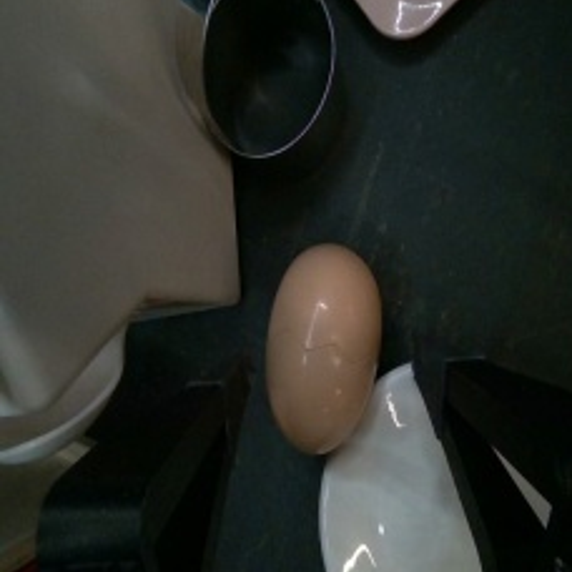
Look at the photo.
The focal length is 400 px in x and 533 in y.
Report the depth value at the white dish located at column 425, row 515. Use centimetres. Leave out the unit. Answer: 16.4
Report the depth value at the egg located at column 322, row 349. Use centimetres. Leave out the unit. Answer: 14.7
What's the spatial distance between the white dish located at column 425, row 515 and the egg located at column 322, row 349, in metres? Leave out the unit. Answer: 0.071
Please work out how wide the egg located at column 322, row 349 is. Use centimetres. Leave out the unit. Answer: 4.5
